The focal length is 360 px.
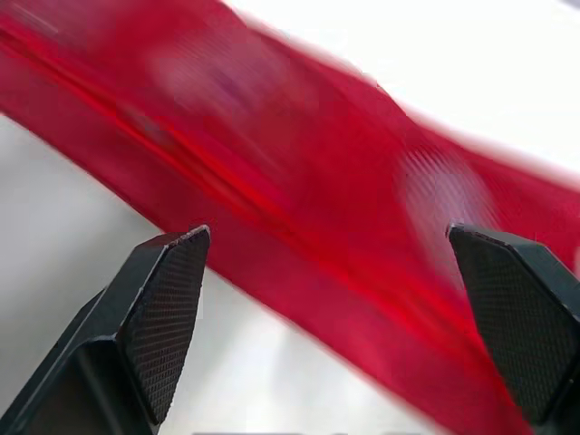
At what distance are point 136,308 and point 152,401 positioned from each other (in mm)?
19

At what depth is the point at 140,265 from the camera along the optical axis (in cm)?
6.9

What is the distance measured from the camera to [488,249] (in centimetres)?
8.0

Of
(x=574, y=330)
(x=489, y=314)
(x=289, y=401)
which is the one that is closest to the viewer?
(x=574, y=330)

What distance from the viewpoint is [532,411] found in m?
0.066

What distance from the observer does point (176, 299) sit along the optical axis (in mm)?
76

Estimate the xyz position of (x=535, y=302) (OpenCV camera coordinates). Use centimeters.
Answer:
(4.6, 1.6, 6.5)

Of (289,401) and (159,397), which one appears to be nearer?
(159,397)

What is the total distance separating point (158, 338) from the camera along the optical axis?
0.067 m

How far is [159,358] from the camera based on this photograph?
6.7 centimetres

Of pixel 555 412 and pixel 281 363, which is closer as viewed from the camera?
pixel 555 412

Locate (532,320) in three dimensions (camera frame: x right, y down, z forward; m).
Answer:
(0.046, 0.019, 0.066)

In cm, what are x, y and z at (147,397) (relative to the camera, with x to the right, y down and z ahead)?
(-2.6, 3.2, 6.3)

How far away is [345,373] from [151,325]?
0.393 feet

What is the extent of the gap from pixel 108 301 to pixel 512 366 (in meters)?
0.081

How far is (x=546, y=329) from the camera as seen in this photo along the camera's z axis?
0.063 metres

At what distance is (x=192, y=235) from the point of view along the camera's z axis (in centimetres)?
8.7

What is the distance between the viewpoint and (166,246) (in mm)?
74

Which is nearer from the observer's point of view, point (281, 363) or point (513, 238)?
point (513, 238)

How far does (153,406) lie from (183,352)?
0.053 ft

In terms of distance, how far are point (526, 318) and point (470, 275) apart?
2.2cm

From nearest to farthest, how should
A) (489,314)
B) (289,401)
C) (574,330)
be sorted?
(574,330)
(489,314)
(289,401)

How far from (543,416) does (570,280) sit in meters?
0.025
